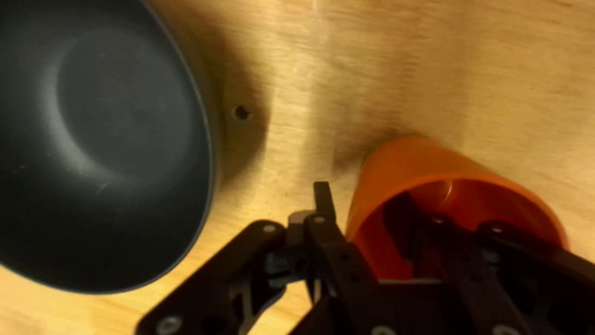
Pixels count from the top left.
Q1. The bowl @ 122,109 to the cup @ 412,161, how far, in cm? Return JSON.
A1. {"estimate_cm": 17.7}

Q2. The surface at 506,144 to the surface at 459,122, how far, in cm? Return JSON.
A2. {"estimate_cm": 2.8}

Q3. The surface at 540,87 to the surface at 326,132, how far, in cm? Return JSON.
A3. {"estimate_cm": 11.0}

